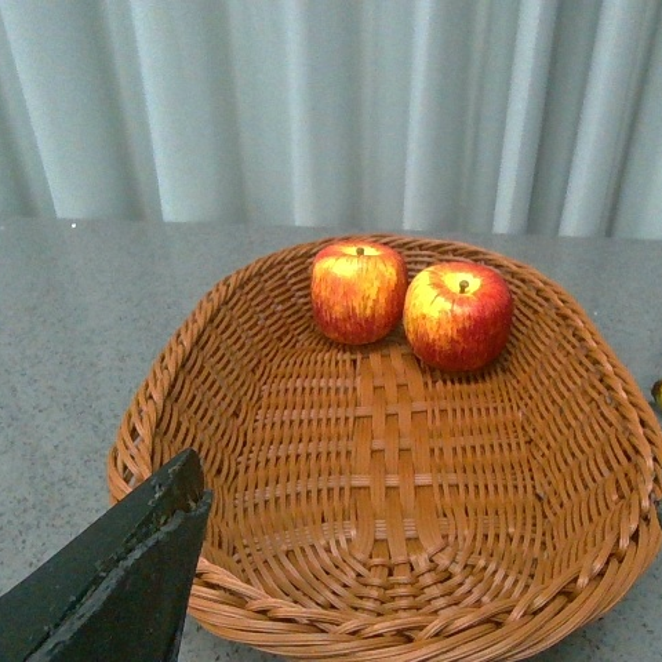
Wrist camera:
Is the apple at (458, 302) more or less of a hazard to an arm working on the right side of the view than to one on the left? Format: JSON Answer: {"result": "more"}
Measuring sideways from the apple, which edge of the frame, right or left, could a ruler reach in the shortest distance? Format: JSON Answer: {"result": "right"}
